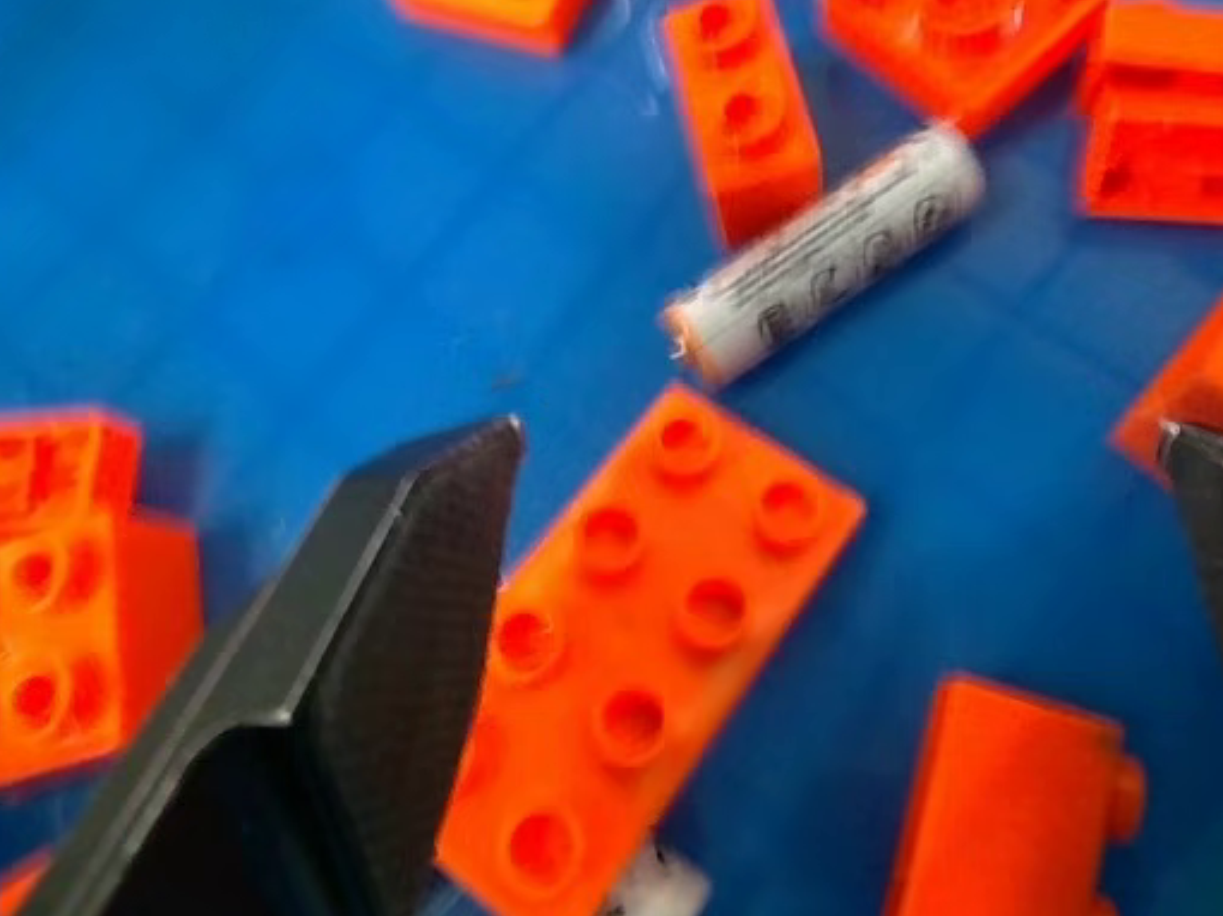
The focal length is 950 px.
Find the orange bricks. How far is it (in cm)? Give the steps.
Position in the image: (648, 660)
Edge pixels: (459, 881), (764, 436)
Size in the image = √((764 - 459)² + (881 - 436)²) = 539 px
Real size ≈ 6.3 cm
Depth = focal length · real size / size in the image = 950 · 6.3 / 539 = 11.1 cm
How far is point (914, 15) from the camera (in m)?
0.15
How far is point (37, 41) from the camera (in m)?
0.19
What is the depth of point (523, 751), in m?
0.11
